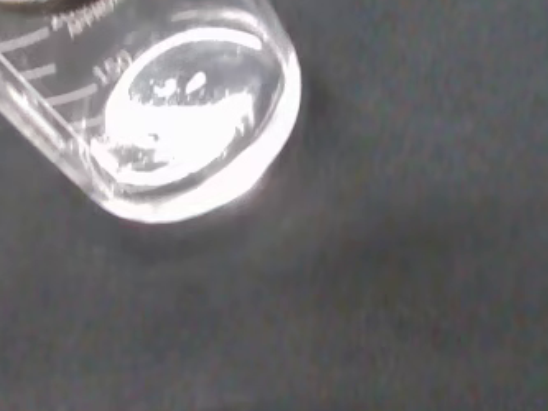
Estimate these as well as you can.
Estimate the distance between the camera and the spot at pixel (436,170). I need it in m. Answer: approximately 0.22 m
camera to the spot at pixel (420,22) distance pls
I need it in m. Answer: approximately 0.25 m
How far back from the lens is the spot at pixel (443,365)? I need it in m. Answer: approximately 0.20 m
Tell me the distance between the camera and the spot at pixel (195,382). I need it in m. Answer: approximately 0.22 m
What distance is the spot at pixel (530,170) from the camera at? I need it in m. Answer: approximately 0.21 m
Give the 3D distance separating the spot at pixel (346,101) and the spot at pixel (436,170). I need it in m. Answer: approximately 0.03 m
